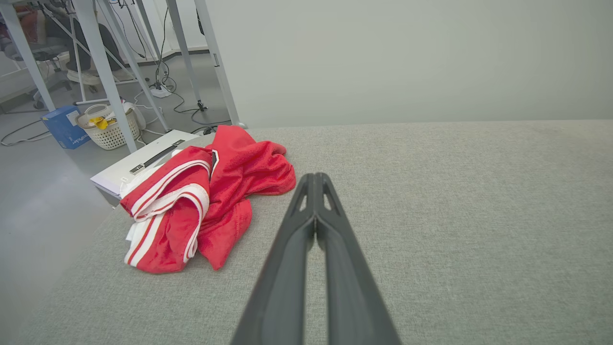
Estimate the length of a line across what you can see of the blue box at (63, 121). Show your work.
True size ≈ 19.6 cm
Endpoints: (57, 108), (76, 147)
Size in the image = √((76 - 57)² + (147 - 108)²) = 43 px
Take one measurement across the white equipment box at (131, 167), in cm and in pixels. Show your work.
True size ≈ 30.5 cm
Endpoints: (101, 193), (176, 130)
Size in the image = √((176 - 101)² + (193 - 130)²) = 98 px
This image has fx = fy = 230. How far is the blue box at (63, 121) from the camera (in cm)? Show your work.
Distance from the camera = focal length × true size / size in the image = 230 × 19.6 / 43 = 104.8 cm
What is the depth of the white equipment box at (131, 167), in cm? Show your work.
Distance from the camera = focal length × true size / size in the image = 230 × 30.5 / 98 = 71.6 cm
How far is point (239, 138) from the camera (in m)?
0.281
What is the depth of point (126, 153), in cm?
105.1
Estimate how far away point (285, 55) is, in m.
0.563
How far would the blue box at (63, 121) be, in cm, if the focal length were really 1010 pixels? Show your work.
Distance from the camera = focal length × true size / size in the image = 1010 × 19.6 / 43 = 460.4 cm
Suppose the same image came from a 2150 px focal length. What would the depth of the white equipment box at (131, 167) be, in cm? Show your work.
Distance from the camera = focal length × true size / size in the image = 2150 × 30.5 / 98 = 669.1 cm
